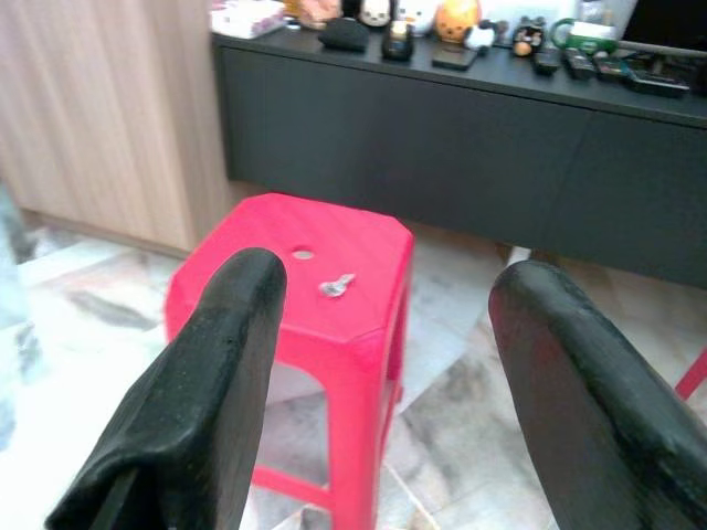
### Which one's further back, the spot at pixel x=537, y=341 or the spot at pixel x=516, y=184?
the spot at pixel x=516, y=184

### The spot at pixel x=516, y=184 is how far from the spot at pixel x=203, y=177? A rough figure will do.
71 cm

### If I drew a straight line from the spot at pixel x=650, y=43 to the spot at pixel x=434, y=317, how long would it be? A rough figure will do.
77 cm

